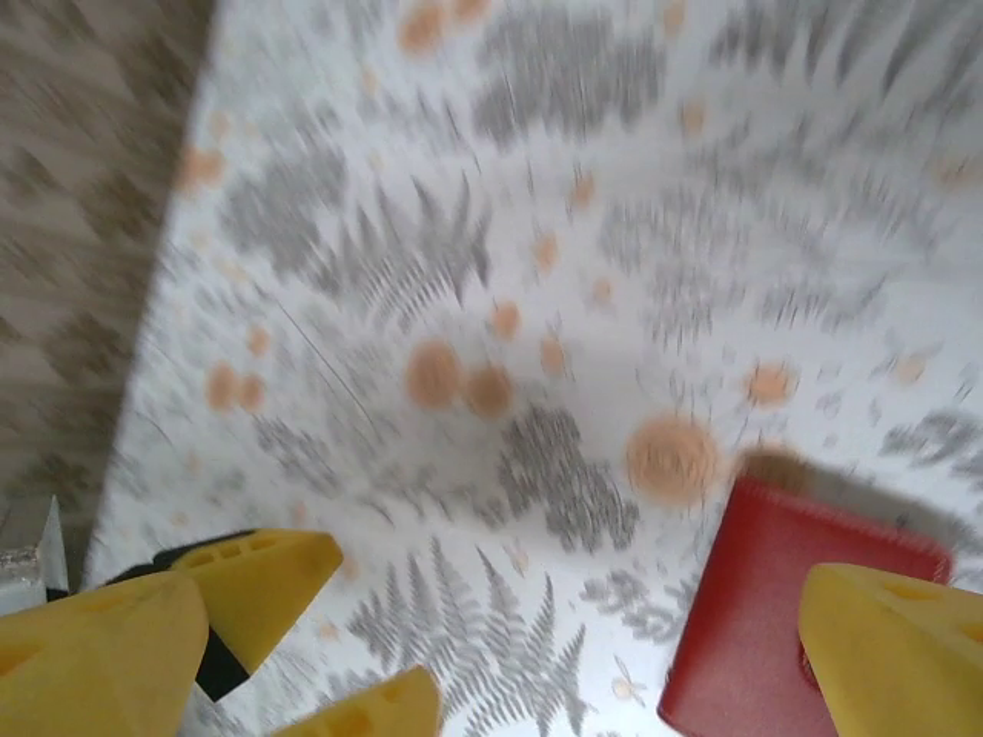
- side offset from the jaws to the red card holder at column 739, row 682: right by 0.09 meters
- gripper line to the red card holder, vertical (wrist cam): down by 0.13 meters
- jaw tips to the red card holder forward along the gripper's axis: 0.08 meters
